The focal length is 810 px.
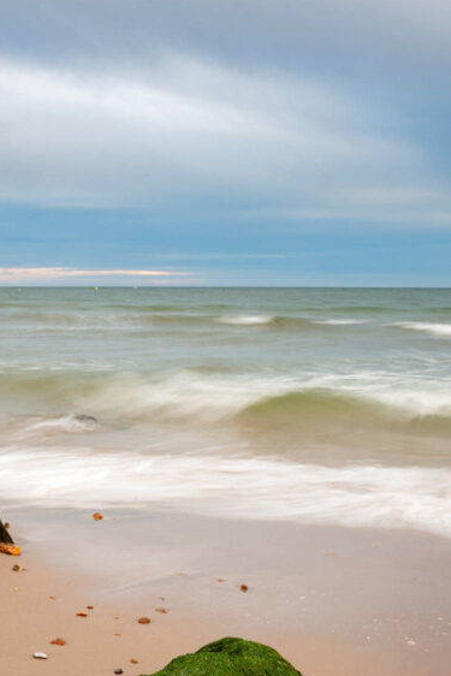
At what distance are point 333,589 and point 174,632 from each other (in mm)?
1158

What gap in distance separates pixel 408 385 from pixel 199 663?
1404 cm

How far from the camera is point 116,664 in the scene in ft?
11.6

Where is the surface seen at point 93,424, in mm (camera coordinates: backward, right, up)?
(-11521, -1902, -1247)

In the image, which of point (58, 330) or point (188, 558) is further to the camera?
point (58, 330)

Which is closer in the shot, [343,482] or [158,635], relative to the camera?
[158,635]

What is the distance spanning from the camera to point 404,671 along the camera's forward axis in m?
3.66

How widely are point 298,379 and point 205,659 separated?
14.3 metres

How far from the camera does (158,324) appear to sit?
137 feet

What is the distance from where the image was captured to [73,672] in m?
3.40

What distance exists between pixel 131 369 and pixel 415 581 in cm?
1418

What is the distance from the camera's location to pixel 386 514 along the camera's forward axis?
22.2ft

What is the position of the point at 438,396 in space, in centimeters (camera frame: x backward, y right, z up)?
(-1486, 381, -107)

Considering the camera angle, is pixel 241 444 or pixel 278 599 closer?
pixel 278 599

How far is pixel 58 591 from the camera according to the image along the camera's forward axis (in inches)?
177

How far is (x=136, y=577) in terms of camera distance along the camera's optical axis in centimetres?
485

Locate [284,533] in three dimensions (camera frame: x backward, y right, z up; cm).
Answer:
(-606, 44, -147)

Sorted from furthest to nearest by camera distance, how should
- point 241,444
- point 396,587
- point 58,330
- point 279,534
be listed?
point 58,330 → point 241,444 → point 279,534 → point 396,587

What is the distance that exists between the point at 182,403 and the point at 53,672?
10623 mm

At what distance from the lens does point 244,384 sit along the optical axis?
1620cm

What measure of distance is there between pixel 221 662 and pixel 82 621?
56.9 inches

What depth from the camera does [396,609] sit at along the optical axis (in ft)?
14.6

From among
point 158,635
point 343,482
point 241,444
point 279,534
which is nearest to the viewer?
point 158,635
